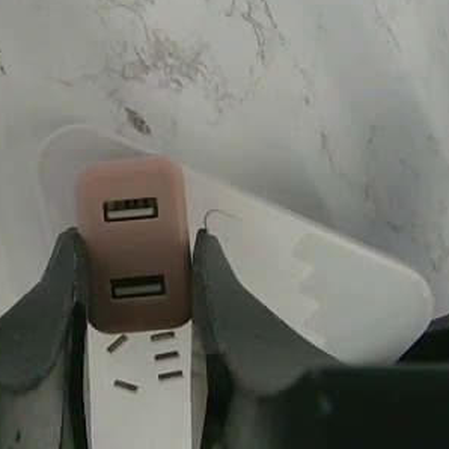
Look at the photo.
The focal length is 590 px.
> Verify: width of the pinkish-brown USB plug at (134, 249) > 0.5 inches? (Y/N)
Y
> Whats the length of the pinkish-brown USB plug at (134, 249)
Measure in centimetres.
3.9 centimetres
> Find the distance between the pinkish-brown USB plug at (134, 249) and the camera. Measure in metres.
0.133 metres
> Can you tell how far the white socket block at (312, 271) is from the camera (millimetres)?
190 millimetres
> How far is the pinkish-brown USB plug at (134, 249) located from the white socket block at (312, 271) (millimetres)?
81 millimetres
